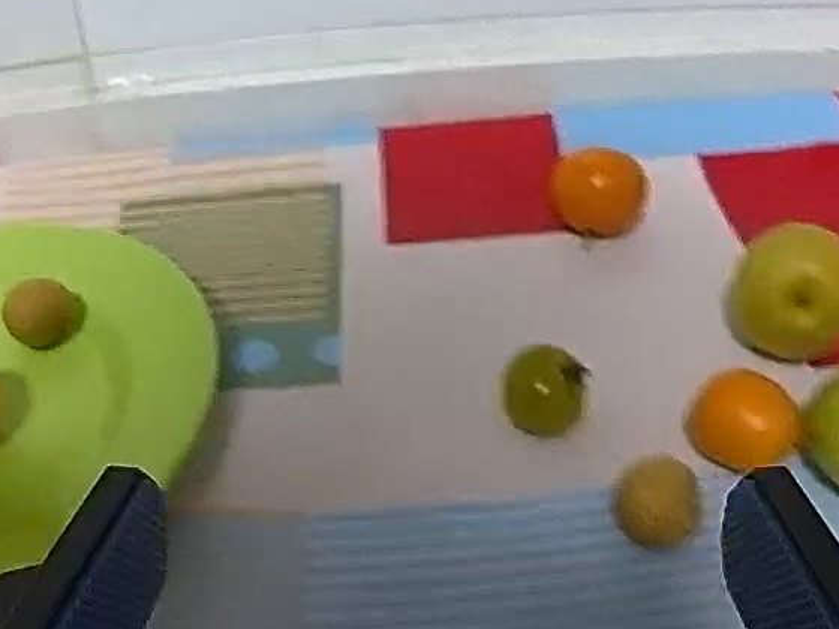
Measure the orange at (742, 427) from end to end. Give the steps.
Real size ≈ 3.2 cm
Edges: (727, 469), (763, 375)
Size in the image = √((763 − 727)² + (469 − 375)²) = 101 px
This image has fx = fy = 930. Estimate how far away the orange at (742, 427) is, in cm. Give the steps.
Distance from the camera = focal length × real size ÷ size in the image = 930 × 3.2 ÷ 101 = 29.5 cm
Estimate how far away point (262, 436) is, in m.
0.307
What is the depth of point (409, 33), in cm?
46.3
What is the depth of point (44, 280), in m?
0.339
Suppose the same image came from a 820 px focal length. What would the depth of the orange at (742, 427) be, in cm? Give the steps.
Distance from the camera = focal length × real size ÷ size in the image = 820 × 3.2 ÷ 101 = 26.0 cm
